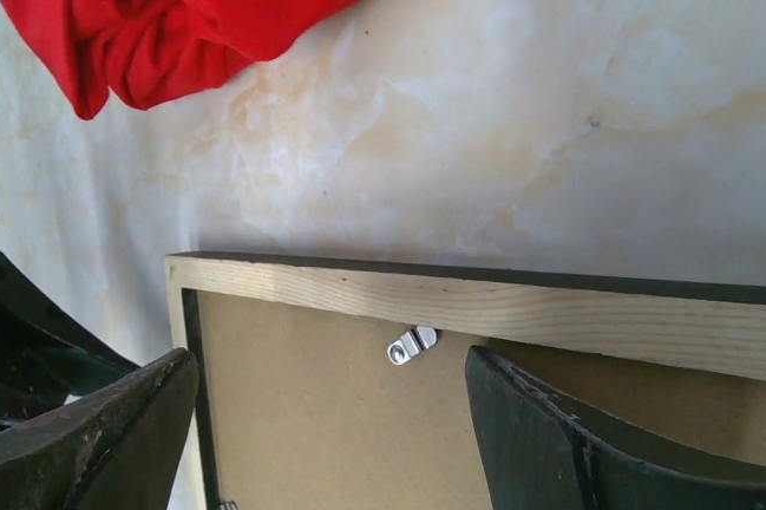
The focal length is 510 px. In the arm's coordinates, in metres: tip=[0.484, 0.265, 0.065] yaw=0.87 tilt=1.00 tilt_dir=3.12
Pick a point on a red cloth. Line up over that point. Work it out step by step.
Red cloth: at (163, 47)
Spot straight below the gripper: (394, 339)
Gap right in the picture ≈ -0.097 m
Gap up in the picture ≈ 0.105 m
Picture right, in the arm's axes = (cos(yaw), sin(yaw)) = (cos(0.87), sin(0.87)) = (0.645, 0.764)
Picture up, in the arm's axes = (-sin(yaw), cos(yaw)) = (-0.764, 0.645)
Move = gap right × picture right + gap up × picture up = -0.097 × (0.645, 0.764) + 0.105 × (-0.764, 0.645) = (-0.143, -0.006) m
New position = tip + move = (0.484, 0.265) + (-0.143, -0.006) = (0.341, 0.259) m
Length of the move = √((-0.143)² + (-0.006)²) = 0.143 m
Lined up to begin with (within 0.02 m)? 0.143 ≥ 0.02, so no
